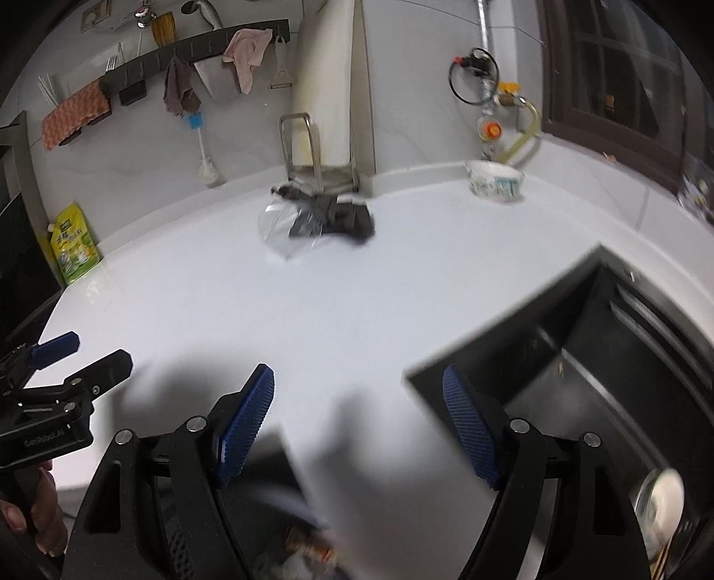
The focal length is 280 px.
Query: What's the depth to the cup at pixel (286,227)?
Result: The camera is 35.0 cm from the cup at pixel (286,227).
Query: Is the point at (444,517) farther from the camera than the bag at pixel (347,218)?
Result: no
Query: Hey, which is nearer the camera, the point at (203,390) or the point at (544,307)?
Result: The point at (203,390) is in front.
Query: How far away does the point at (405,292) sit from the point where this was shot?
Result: 26.8 cm.
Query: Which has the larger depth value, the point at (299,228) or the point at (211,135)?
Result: The point at (211,135).
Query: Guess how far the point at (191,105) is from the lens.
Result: Looks like 36.2 cm.
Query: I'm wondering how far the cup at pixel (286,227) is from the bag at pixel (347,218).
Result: Roughly 9.8 cm in a straight line.
